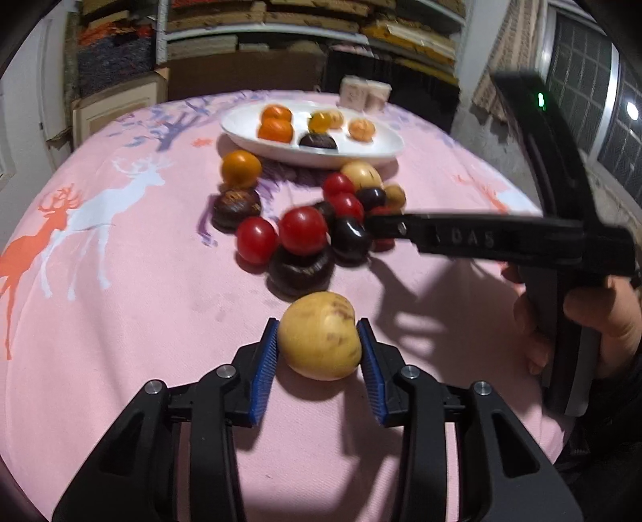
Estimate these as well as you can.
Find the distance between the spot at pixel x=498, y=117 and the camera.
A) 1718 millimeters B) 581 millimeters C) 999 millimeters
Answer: C
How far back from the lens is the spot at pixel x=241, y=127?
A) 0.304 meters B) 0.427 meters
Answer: A
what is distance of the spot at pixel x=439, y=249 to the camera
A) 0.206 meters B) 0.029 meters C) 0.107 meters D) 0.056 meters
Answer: C
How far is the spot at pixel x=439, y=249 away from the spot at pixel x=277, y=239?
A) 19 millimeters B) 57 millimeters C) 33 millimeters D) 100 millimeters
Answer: D
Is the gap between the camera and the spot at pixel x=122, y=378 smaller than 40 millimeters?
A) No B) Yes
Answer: A
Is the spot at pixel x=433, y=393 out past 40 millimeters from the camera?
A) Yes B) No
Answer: A
